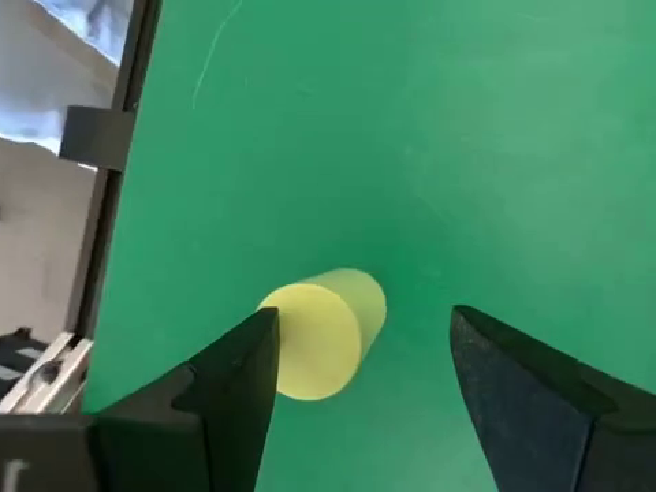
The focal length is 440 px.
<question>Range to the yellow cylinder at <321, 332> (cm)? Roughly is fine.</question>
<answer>Approximately 10 cm.</answer>
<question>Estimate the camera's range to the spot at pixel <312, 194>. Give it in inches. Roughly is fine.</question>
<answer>Estimated at 7 in.</answer>
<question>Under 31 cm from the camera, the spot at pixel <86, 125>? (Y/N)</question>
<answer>Y</answer>
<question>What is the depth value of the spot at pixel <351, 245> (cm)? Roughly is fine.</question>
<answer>Maybe 16 cm.</answer>
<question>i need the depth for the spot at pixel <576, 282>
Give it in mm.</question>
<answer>I'd say 148 mm.</answer>
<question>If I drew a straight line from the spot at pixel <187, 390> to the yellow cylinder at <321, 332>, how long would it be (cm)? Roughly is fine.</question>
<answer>Best guess: 4 cm.</answer>
